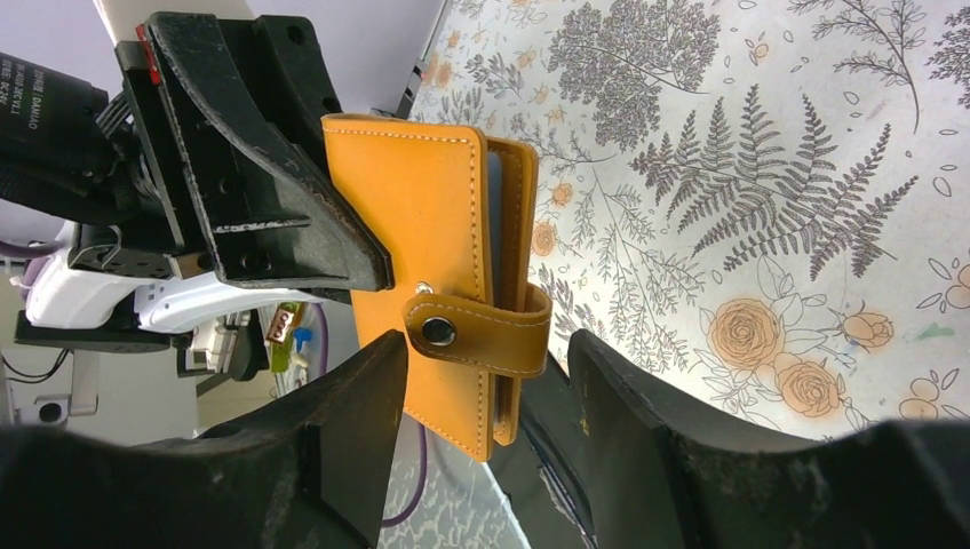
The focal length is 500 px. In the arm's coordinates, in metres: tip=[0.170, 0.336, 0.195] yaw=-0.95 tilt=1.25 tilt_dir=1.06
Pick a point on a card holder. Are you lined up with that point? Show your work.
Card holder: pixel (408, 166)
Spot straight below the gripper: (487, 340)
Error right in the image ≈ 0.002 m
Error up in the image ≈ 0.047 m
Image right, in the arm's axes = (cos(yaw), sin(yaw)) = (cos(-0.95), sin(-0.95)) = (0.582, -0.813)
Image up, in the arm's axes = (-sin(yaw), cos(yaw)) = (0.813, 0.582)
Move = error right × image right + error up × image up = 0.002 × (0.582, -0.813) + 0.047 × (0.813, 0.582) = (0.039, 0.026) m
Goal = tip + move = (0.170, 0.336) + (0.039, 0.026) = (0.209, 0.362) m
Distance to move = √(0.039² + 0.026²) = 0.047 m
Lined up (within 0.02 m)? 0.047 ≥ 0.02, so no
